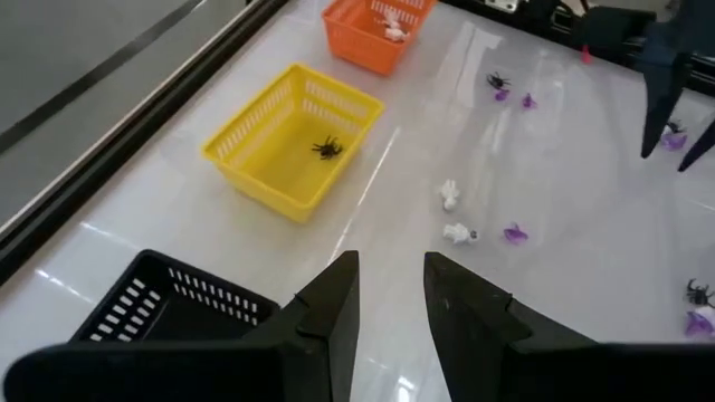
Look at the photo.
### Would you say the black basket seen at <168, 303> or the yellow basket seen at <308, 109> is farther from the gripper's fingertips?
the yellow basket

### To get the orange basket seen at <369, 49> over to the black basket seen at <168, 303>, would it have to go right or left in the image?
left

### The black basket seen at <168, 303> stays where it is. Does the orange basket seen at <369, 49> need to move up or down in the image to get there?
down

